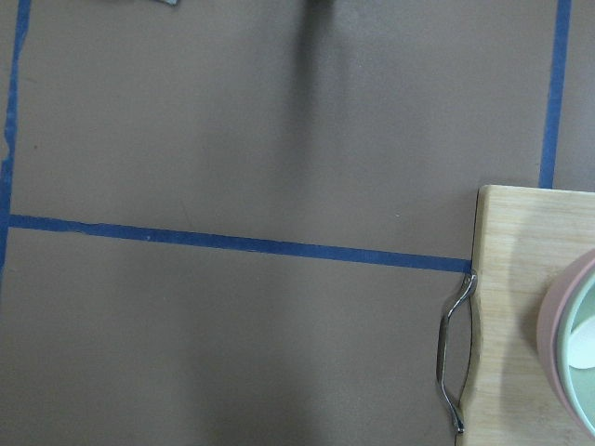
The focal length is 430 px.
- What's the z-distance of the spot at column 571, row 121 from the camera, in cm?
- 31.4 centimetres
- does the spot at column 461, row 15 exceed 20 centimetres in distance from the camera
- yes
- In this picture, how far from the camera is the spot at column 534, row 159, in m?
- 0.315 metres
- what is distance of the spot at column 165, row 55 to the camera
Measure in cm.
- 32.1 centimetres
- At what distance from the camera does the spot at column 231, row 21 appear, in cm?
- 32.0 centimetres
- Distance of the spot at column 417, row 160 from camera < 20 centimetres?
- no
